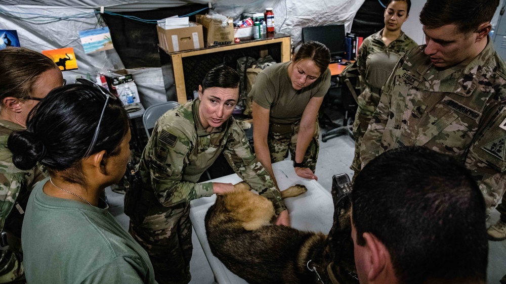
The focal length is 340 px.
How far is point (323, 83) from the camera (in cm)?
162.3
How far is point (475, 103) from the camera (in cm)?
104.4
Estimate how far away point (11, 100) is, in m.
1.027
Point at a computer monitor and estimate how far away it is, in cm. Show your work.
Pixel: (327, 37)
Endpoints: (302, 29), (344, 43)
Size in pixels = √((344 - 302)² + (43 - 29)²) = 44 px
Real size ≈ 40.8 cm
Depth = focal length × real size / size in pixels = 340 × 40.8 / 44 = 315.3 cm
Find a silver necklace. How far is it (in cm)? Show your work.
Pixel: (69, 192)
Endpoints: (49, 180), (92, 204)
Size in pixels = √((92 - 49)² + (204 - 180)²) = 49 px
Real size ≈ 10.5 cm
Depth = focal length × real size / size in pixels = 340 × 10.5 / 49 = 72.9 cm
